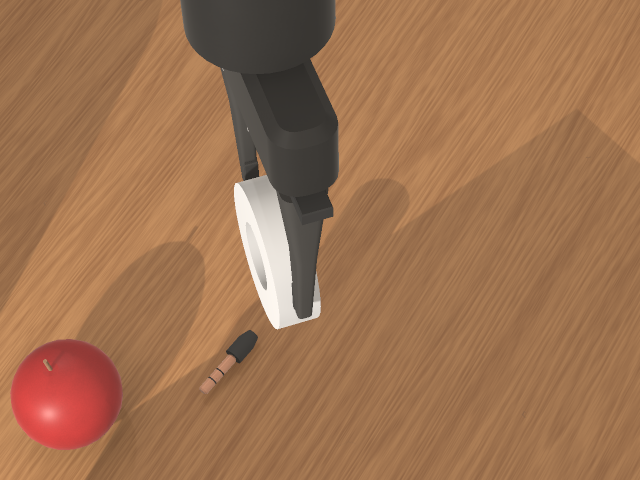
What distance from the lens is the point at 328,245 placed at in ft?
3.175

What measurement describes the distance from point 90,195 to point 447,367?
293mm

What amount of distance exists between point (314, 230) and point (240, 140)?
0.097 metres

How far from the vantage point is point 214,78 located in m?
1.070

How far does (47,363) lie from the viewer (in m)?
0.867

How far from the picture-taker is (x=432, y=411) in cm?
88.5

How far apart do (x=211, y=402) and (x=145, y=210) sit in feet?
0.539

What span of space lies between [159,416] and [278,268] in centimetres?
31.9

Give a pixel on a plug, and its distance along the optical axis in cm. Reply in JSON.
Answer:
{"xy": [233, 356], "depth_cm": 92.2}

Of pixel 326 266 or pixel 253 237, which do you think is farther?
pixel 326 266

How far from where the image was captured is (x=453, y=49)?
3.429 ft

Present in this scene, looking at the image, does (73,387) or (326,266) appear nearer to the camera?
(73,387)

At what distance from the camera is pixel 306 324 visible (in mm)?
936

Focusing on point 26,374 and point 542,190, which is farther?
point 542,190

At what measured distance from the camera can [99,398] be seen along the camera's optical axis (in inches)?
34.49

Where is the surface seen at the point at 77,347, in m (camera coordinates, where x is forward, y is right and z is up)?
(0.887, -0.147, -0.065)

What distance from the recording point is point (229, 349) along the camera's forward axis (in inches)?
36.29

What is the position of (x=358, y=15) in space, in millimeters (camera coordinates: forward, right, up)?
(1080, 28, 166)
